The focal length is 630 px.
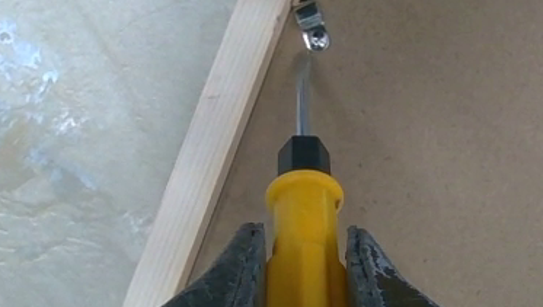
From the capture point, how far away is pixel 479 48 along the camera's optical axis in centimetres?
19.3

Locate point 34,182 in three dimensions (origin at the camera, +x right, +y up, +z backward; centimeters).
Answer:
(-8.3, -1.0, -22.9)

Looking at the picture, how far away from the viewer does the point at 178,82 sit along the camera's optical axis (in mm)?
221

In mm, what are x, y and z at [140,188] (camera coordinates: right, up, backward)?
(-45, -12, -223)

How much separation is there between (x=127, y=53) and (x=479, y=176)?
12.6cm

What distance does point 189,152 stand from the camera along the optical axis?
218 millimetres

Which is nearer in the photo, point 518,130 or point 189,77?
point 518,130

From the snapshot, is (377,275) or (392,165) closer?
(377,275)

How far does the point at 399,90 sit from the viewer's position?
0.198m

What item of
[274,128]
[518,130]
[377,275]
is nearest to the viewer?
[377,275]

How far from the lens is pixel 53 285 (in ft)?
0.748

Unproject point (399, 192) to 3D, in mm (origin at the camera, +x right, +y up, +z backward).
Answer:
(40, -12, -197)

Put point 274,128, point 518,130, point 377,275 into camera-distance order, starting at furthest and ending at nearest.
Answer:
point 274,128
point 518,130
point 377,275

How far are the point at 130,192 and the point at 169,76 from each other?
42 millimetres

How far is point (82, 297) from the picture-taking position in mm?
226

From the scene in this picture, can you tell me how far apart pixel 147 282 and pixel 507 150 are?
0.127 metres

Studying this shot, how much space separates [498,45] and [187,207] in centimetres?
11.5

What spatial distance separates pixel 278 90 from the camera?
21.2 cm

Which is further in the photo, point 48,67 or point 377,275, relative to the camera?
point 48,67

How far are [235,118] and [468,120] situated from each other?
76mm

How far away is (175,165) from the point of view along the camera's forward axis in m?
0.220

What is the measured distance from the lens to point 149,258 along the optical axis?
222 mm
